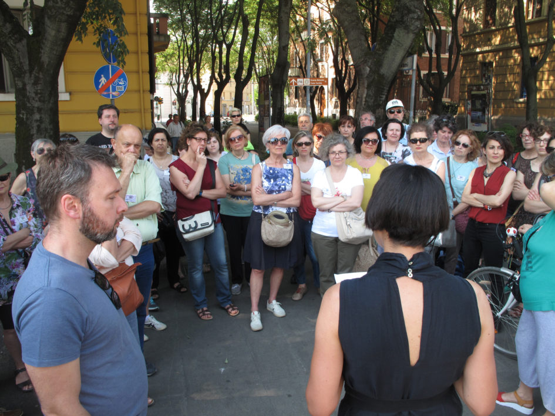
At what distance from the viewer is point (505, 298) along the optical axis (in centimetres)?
435

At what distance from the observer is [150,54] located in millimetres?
12164

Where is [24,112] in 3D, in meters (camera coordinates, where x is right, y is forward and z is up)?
(-3.59, 6.33, 1.36)

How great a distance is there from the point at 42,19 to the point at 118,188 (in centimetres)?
591

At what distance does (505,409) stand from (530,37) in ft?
75.6

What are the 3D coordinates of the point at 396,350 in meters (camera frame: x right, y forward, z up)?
(0.39, 1.47, -0.47)

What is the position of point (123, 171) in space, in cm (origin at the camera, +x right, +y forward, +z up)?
(-114, 331, 27)

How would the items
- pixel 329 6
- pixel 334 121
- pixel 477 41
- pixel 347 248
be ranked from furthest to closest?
pixel 334 121 → pixel 477 41 → pixel 329 6 → pixel 347 248

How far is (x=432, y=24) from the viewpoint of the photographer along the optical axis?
59.9ft

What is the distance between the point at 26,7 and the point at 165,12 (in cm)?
2023

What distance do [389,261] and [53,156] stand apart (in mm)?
1282

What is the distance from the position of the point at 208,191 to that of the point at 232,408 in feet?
7.21

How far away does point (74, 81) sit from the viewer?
1148 centimetres

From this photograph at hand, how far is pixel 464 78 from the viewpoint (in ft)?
88.9

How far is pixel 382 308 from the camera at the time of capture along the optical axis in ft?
4.80

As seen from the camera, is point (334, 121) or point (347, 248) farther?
point (334, 121)

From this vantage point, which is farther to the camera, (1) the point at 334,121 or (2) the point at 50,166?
(1) the point at 334,121

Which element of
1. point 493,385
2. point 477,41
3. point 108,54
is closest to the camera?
point 493,385

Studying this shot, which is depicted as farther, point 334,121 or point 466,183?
point 334,121

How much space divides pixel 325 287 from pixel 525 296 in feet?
6.35

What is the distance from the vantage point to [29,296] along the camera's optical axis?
1.48m

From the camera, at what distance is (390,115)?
7.08 meters

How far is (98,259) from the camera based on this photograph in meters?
2.66
